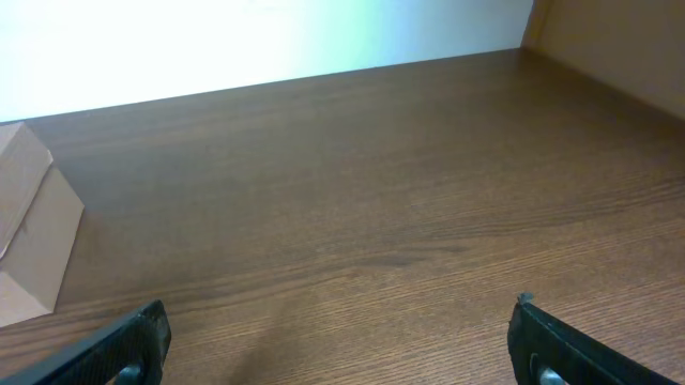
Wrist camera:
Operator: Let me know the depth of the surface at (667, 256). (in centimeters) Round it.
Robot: about 29 centimeters
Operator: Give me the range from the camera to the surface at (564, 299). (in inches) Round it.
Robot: about 10 inches
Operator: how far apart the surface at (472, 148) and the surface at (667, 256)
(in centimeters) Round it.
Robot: about 20 centimeters
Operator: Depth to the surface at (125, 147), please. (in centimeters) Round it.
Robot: about 46 centimeters
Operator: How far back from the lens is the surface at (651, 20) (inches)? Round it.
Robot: about 19 inches
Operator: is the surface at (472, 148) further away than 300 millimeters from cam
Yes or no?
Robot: yes
